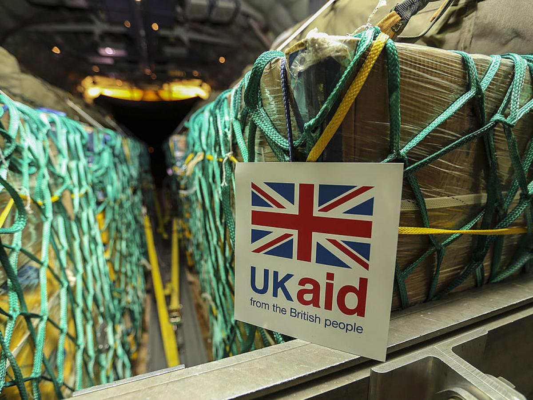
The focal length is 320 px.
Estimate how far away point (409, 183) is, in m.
0.507
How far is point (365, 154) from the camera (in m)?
0.480
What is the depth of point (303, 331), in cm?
52.0
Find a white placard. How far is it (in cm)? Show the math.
Location: (318, 250)
Opposite edges: (300, 162), (339, 348)
Size in pixels = √((339 - 300)² + (348 - 162)²) = 190 px
True size ≈ 28.4 cm
Distance from the camera = focal length · true size / size in pixels = 320 · 28.4 / 190 = 47.8 cm
